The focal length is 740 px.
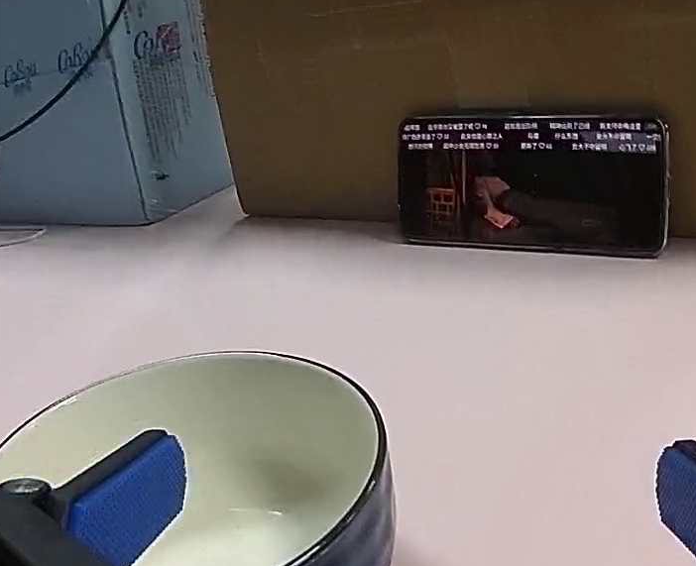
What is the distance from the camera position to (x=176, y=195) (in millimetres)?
633

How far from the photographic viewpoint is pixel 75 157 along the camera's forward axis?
626 millimetres

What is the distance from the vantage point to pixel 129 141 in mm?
588

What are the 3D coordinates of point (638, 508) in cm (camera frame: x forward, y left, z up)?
(21.6, -9.1, -7.3)

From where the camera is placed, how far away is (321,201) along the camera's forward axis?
1.755 feet

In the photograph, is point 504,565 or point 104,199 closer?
point 504,565

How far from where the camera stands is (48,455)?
0.22 m

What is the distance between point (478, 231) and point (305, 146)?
15.2 centimetres

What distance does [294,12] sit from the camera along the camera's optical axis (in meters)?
0.48

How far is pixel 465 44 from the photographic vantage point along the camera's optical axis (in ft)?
1.41

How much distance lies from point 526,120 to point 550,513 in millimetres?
261

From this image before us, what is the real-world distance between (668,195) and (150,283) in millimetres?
328

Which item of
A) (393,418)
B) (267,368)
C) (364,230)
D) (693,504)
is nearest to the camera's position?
(693,504)

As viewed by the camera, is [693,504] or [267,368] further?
[267,368]

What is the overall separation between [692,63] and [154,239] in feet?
1.34

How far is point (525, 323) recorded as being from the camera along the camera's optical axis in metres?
0.34

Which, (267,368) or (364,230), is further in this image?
(364,230)

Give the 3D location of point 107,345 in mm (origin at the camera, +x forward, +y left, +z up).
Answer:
(400, 135, -35)

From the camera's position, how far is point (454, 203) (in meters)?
0.45

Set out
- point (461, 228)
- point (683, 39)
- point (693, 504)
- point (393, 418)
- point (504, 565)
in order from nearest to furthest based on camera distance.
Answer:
point (693, 504) → point (504, 565) → point (393, 418) → point (683, 39) → point (461, 228)

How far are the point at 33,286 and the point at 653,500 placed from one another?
45.5cm

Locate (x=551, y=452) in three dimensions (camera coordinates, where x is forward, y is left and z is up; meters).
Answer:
(0.252, -0.072, -0.061)

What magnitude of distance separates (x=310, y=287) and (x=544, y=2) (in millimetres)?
214
